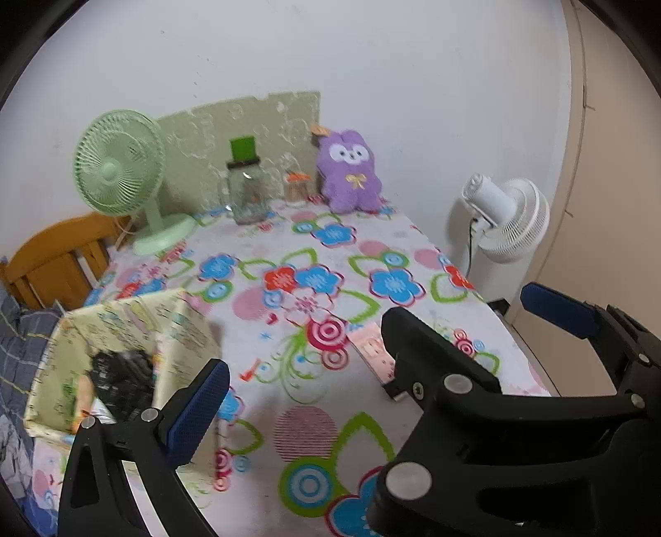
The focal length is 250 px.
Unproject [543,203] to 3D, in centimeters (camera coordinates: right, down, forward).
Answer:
(59.1, -24.1, 50.0)

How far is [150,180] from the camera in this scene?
34.7 cm

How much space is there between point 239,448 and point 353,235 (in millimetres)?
396

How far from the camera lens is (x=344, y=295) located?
343 millimetres

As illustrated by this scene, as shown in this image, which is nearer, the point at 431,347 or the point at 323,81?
the point at 431,347

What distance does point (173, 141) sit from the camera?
1.514 ft

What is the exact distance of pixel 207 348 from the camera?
224 mm

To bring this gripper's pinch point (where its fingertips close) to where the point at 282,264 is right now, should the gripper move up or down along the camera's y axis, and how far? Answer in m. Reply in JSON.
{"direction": "up", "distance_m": 0.073}

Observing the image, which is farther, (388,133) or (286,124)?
(388,133)

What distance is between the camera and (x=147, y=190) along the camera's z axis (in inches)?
14.08

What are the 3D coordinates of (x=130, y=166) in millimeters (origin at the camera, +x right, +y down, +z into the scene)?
(-354, -214, 298)

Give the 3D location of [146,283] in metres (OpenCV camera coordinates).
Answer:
(-0.341, -0.010, 0.372)

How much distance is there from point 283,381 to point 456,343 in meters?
0.202

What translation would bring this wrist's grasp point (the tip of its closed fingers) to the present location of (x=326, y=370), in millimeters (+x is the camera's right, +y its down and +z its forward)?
(-6, 51, 125)

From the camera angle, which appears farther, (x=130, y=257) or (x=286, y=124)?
(x=286, y=124)

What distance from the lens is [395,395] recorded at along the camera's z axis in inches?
8.96

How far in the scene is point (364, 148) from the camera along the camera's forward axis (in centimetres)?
53.4

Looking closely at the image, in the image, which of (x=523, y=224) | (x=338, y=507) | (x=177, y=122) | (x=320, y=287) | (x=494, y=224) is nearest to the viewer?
(x=338, y=507)

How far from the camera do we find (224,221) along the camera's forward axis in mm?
539

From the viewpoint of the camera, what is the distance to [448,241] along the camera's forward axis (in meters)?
0.863

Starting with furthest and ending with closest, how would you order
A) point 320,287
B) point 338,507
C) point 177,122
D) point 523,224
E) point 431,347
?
point 523,224, point 177,122, point 320,287, point 338,507, point 431,347

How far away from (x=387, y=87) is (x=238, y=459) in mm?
776

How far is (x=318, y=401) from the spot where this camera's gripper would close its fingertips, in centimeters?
12.3

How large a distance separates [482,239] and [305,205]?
1.757 feet

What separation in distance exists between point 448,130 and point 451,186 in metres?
0.191

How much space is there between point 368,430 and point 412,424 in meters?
0.042

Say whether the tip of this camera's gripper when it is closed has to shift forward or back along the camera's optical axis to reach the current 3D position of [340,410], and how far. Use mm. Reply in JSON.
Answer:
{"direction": "forward", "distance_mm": 90}
